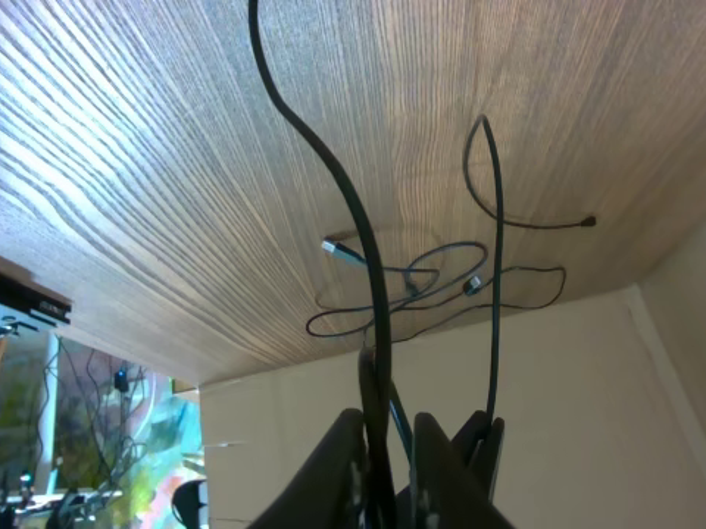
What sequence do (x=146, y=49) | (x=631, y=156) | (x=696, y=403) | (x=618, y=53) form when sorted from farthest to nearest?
(x=696, y=403), (x=631, y=156), (x=618, y=53), (x=146, y=49)

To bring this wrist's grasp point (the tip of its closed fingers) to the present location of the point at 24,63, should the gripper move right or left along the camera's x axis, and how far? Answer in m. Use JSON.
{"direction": "left", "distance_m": 0.172}

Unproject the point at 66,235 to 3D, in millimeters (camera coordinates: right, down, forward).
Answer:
(-224, -22, 392)

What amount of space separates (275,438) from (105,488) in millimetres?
1756

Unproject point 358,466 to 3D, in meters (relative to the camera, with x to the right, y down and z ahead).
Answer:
(0.001, 0.035, 0.081)

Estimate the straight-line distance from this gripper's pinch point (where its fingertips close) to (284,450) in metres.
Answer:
0.76

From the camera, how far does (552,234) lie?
53.9cm

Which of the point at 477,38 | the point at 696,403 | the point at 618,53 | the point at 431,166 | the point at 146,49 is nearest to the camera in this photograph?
the point at 146,49

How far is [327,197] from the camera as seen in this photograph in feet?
1.32

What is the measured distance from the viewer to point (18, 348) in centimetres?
215.7

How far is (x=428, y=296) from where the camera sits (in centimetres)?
64.3

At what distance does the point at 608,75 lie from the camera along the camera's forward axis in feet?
1.05

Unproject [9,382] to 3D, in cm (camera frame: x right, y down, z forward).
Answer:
(-143.6, 49.8, 211.1)

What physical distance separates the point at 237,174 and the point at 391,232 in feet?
0.57

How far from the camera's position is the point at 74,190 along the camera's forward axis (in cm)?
34.5

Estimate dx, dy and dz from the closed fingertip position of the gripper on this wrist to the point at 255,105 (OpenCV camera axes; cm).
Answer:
(-6.7, -13.2, 20.5)

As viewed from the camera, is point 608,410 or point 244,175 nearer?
point 244,175

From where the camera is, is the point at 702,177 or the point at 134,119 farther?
the point at 702,177

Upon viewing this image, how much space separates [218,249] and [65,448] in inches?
84.54

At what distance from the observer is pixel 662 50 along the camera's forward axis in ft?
1.01

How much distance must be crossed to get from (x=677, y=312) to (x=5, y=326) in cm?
84.4

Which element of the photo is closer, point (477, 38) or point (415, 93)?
point (477, 38)

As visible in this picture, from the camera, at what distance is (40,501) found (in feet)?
5.68

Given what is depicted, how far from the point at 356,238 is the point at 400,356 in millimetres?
393

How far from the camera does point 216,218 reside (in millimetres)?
403

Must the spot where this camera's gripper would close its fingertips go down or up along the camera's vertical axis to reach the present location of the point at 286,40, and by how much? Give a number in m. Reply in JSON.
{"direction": "up", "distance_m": 0.156}

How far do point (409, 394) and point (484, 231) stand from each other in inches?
15.04
